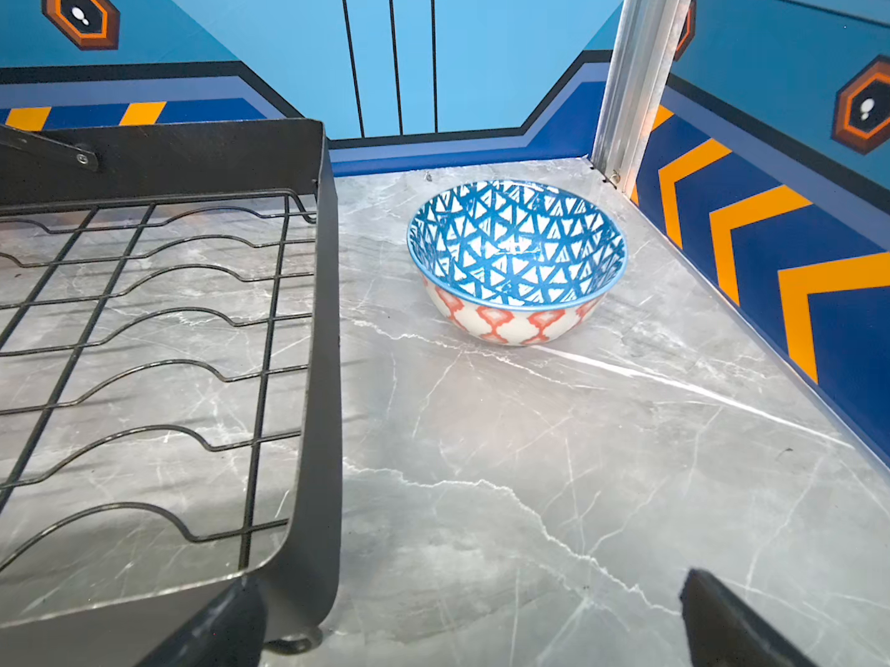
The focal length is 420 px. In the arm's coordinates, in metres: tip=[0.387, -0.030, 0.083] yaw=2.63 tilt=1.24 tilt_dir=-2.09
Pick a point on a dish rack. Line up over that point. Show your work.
Dish rack: pixel (114, 370)
Where the gripper would land: (462, 666)
Gap right in the image: about -0.177 m
Gap up in the image: about 0.114 m
Image right, in the arm's axes = (cos(yaw), sin(yaw)) = (cos(2.63), sin(2.63)) = (-0.872, 0.490)
Image up, in the arm's axes = (-sin(yaw), cos(yaw)) = (-0.490, -0.872)
Move = gap right * image right + gap up * image up = -0.177 * (-0.872, 0.490) + 0.114 * (-0.490, -0.872) = (0.098, -0.186) m
Goal = tip + move = (0.387, -0.030) + (0.098, -0.186) = (0.485, -0.216) m
Distance to move = sqrt(0.098^2 + (-0.186)^2) = 0.210 m
Lined up already (within 0.02 m)? 0.210 >= 0.02, so no
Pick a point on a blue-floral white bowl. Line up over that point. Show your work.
Blue-floral white bowl: pixel (518, 250)
Where the gripper would land: (462, 666)
Gap right in the image: about 0.035 m
Gap up in the image: about 0.213 m
Image right, in the arm's axes = (cos(yaw), sin(yaw)) = (cos(2.63), sin(2.63)) = (-0.872, 0.490)
Image up, in the arm's axes = (-sin(yaw), cos(yaw)) = (-0.490, -0.872)
Move = gap right * image right + gap up * image up = 0.035 * (-0.872, 0.490) + 0.213 * (-0.490, -0.872) = (-0.135, -0.169) m
Goal = tip + move = (0.387, -0.030) + (-0.135, -0.169) = (0.252, -0.199) m
Distance to move = sqrt((-0.135)^2 + (-0.169)^2) = 0.216 m
Lined up already (within 0.02 m)? 0.216 >= 0.02, so no
